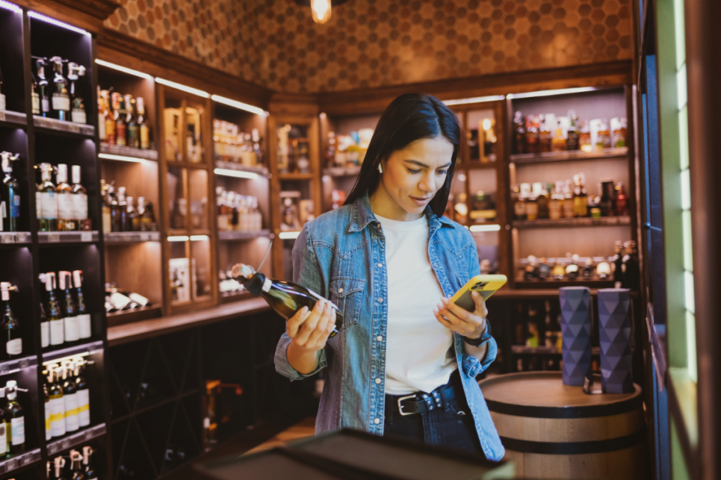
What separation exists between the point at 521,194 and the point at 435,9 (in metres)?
1.87

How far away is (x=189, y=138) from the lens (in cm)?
428

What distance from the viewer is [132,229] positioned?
12.3 ft

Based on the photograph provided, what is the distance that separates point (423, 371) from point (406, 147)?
0.58 m

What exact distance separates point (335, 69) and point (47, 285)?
3.66m

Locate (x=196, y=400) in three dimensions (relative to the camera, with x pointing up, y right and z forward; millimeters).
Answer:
(-1065, -1090, 3976)

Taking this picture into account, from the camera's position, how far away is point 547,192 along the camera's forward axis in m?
4.76

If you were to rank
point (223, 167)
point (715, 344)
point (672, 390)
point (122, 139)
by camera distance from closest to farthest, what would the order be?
point (715, 344), point (672, 390), point (122, 139), point (223, 167)

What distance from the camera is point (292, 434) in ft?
15.5

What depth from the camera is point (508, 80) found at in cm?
475

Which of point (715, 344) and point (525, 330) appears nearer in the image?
point (715, 344)

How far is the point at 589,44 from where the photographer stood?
16.1ft

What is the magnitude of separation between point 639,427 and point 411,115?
5.19ft

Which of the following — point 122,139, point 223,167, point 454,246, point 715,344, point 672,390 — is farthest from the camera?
point 223,167

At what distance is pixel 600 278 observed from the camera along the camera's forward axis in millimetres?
4567

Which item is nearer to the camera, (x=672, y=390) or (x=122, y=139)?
(x=672, y=390)

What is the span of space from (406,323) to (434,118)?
54 cm

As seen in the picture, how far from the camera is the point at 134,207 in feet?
12.6

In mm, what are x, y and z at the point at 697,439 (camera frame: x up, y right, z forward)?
(-273, 462, 819)

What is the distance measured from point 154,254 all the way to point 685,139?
3.36 m

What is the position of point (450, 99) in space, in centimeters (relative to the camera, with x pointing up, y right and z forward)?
(116, 74, 496)

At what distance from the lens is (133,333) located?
3371 mm

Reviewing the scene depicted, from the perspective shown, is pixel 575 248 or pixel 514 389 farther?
pixel 575 248
